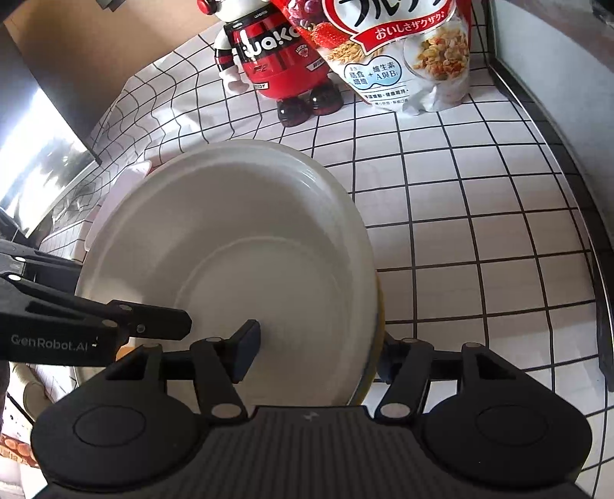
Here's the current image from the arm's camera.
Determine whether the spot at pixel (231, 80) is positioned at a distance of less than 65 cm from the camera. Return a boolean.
True
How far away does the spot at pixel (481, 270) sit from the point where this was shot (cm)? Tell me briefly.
About 17.6 cm from the camera.
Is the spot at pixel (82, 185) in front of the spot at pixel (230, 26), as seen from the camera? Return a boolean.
False
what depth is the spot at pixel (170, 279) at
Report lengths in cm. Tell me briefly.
Depth: 15.2 cm.
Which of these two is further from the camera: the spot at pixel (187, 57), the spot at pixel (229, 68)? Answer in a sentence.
The spot at pixel (187, 57) is the more distant one.
